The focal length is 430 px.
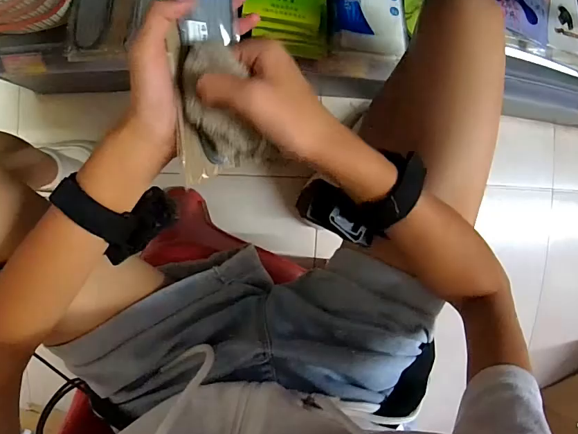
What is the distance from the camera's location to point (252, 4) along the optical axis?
1.504 feet

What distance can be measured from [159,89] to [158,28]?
0.039 meters

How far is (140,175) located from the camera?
277 mm

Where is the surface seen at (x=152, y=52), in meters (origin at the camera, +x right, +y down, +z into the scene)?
(-0.080, -0.102, 0.239)

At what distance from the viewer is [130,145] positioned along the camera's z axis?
257 millimetres

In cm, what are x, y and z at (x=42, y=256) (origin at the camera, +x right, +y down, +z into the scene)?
(-17.5, 3.1, 27.0)

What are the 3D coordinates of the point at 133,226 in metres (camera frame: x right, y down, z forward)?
(-0.116, 0.008, 0.306)

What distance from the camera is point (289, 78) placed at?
0.258m

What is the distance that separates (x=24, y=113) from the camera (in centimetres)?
70.1

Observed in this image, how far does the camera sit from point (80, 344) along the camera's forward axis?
33.1cm

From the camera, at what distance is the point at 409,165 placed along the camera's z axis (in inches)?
11.71

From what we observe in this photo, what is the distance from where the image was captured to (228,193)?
0.818m

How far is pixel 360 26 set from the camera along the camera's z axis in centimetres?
50.5
